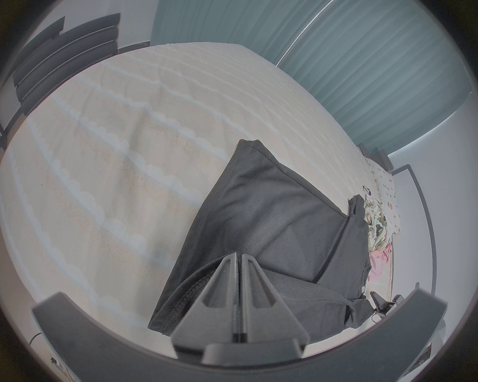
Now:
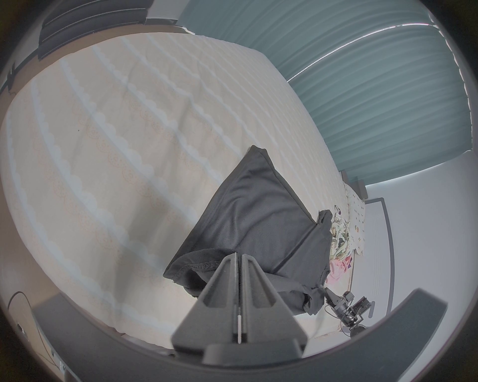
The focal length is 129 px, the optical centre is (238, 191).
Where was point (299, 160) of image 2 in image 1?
[310, 143]
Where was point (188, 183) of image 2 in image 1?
[151, 216]
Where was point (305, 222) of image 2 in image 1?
[334, 221]
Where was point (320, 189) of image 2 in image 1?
[344, 172]
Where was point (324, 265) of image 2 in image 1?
[364, 262]
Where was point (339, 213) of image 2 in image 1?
[369, 193]
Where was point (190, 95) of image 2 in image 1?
[147, 105]
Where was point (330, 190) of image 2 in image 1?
[354, 169]
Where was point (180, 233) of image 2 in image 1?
[153, 285]
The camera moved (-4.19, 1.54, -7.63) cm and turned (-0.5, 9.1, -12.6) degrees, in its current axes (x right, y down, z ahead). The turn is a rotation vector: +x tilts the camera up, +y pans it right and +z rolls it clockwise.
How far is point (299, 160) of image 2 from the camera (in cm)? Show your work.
In image 1: (310, 143)
Lens distortion: too large to triangulate
Estimated depth ≈ 46.8 cm
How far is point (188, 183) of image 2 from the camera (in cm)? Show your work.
In image 1: (151, 216)
Lens distortion: too large to triangulate
Estimated depth ≈ 18.2 cm
